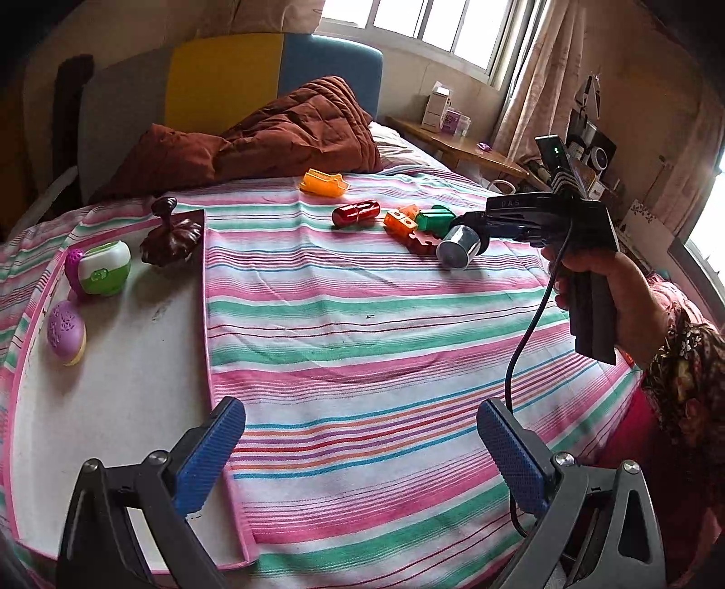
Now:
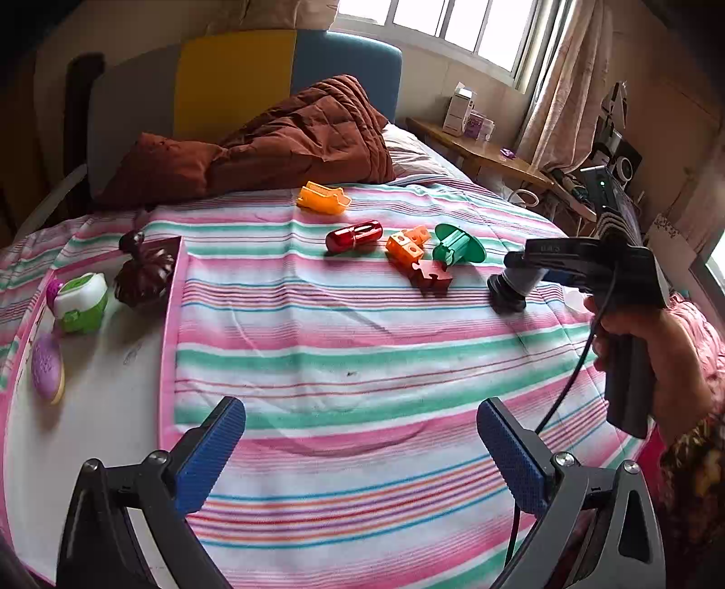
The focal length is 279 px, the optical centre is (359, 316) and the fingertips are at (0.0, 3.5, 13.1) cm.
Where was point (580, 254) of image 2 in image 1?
[536, 206]
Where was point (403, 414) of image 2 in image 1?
[419, 347]
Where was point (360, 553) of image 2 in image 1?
[401, 469]
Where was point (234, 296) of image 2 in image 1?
[256, 260]
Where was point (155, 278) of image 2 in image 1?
[186, 240]
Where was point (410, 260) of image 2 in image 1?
[407, 231]
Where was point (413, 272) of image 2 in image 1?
[410, 241]
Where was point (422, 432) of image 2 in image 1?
[437, 361]
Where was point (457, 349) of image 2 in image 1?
[456, 300]
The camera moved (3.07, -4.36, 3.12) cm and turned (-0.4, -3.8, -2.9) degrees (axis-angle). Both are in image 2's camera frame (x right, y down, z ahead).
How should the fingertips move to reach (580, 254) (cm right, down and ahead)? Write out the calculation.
Match in image 1: (536, 206)
Lens distortion: too large to triangulate
Depth by eye ≈ 15.7 cm
Right of the camera ≈ 16.6 cm
Down from the camera ≈ -4.7 cm
Offset = (right, down, depth) - fingertips = (16.6, -4.7, 15.7) - (0.0, 3.5, 13.1) = (16.6, -8.2, 2.6) cm
Between the fingers? no
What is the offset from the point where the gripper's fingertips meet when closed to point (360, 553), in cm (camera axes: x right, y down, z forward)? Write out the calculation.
Match in image 1: (401, 469)
Lens distortion: too large to triangulate
Depth by eye ≈ 11.8 cm
Right of the camera ≈ 0.1 cm
Down from the camera ≈ 13.7 cm
Offset = (right, down, depth) - fingertips = (0.1, 13.7, 11.8) - (0.0, 3.5, 13.1) = (0.1, 10.2, -1.3) cm
Between the fingers? no
